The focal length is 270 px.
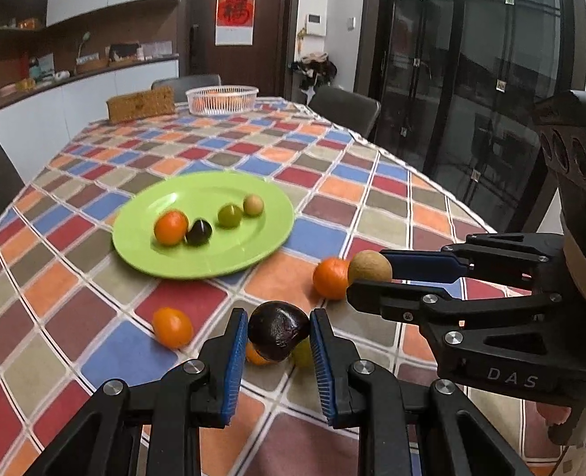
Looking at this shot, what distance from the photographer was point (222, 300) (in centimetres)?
23.4

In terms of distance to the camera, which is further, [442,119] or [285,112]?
[442,119]

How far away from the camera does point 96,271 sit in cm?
23.9

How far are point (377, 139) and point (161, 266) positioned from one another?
2030 mm

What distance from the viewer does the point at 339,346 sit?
93mm

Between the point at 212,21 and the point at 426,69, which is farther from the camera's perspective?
the point at 212,21

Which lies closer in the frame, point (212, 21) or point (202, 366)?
point (202, 366)

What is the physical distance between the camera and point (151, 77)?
148.1 centimetres

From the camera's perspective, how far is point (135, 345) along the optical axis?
184mm

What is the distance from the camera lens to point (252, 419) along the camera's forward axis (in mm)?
153

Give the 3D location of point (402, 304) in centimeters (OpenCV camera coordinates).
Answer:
(5.3, 3.1, 12.0)

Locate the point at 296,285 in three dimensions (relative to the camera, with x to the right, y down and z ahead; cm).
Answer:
(0.4, 4.5, 25.8)

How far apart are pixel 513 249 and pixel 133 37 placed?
94.56 inches

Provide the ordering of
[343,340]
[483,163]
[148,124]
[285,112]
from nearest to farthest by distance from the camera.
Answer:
[343,340] < [148,124] < [285,112] < [483,163]

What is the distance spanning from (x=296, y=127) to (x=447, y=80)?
3.618 ft

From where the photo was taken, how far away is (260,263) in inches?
10.88

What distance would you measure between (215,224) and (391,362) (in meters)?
0.241

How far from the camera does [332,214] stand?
36.7cm

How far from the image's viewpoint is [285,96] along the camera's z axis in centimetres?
222.8

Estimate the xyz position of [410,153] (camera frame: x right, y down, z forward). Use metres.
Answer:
(0.790, -0.563, 1.641)

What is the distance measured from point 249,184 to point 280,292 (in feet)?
0.612

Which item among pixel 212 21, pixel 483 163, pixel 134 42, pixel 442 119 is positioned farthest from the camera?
pixel 212 21

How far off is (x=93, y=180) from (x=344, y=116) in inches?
28.17
